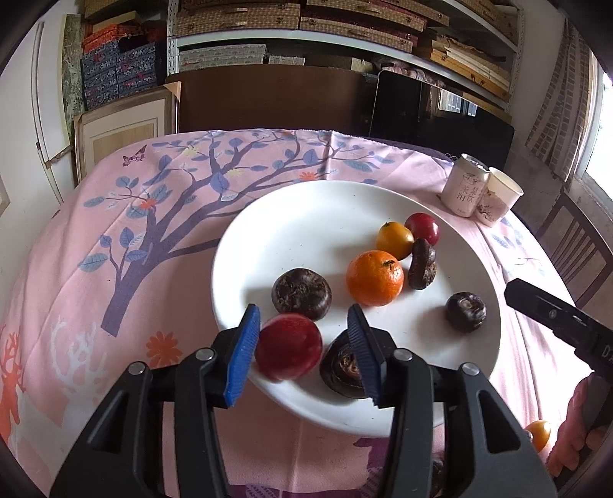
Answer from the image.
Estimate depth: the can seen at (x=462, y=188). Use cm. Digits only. 29
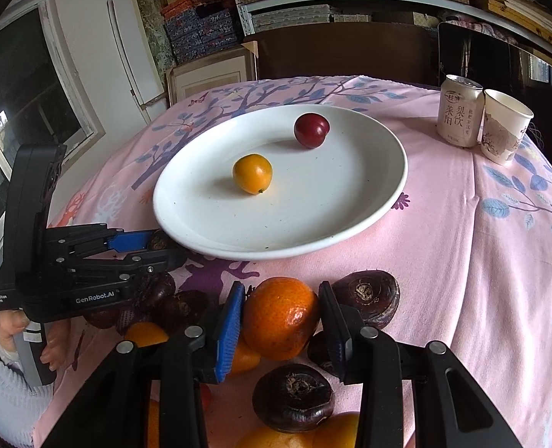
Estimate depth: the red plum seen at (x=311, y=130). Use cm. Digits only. 24
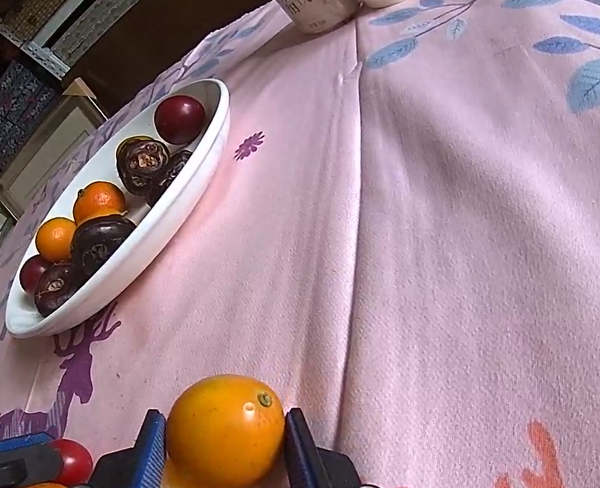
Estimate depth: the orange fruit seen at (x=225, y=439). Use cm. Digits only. 10
